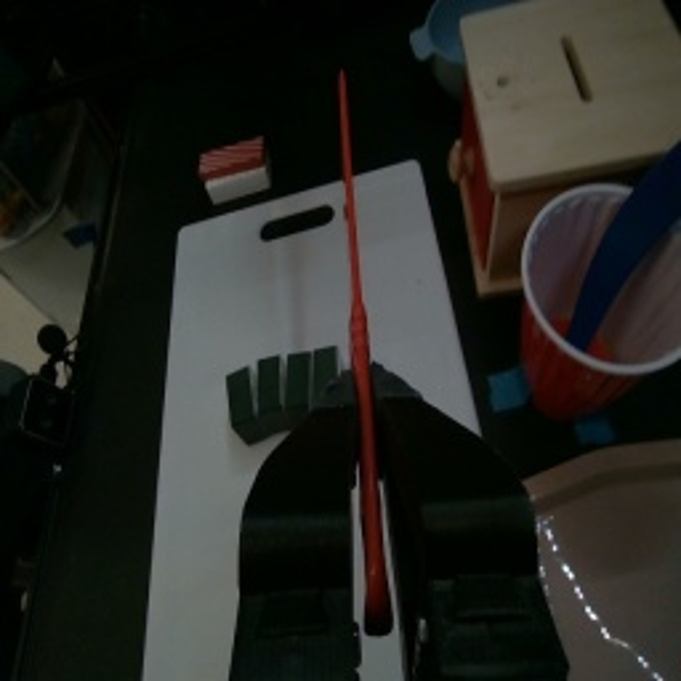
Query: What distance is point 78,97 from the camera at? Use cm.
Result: approximately 66.2cm
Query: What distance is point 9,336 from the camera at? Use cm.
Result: approximately 147.8cm
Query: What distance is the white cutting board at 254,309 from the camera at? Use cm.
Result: approximately 41.7cm
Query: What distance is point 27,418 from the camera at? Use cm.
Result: approximately 37.3cm
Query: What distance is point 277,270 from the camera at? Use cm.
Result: approximately 43.1cm
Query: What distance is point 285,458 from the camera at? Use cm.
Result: approximately 8.8cm
